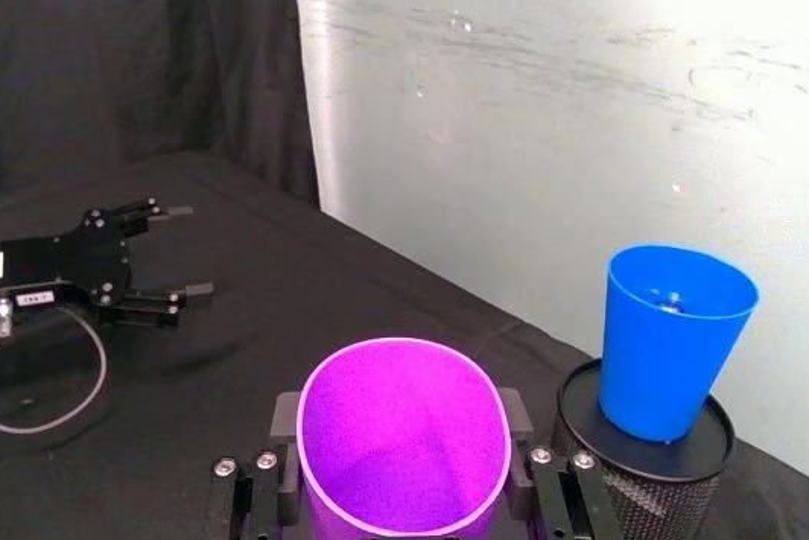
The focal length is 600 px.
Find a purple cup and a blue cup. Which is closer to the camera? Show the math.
Purple cup: at (405, 440), depth ≈ 17.3 cm
Blue cup: at (645, 390), depth ≈ 27.6 cm
Compare the depths: 17.3 < 27.6
Answer: purple cup
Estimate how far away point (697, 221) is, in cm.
68.0
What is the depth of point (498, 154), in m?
0.864
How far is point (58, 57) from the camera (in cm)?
80.4
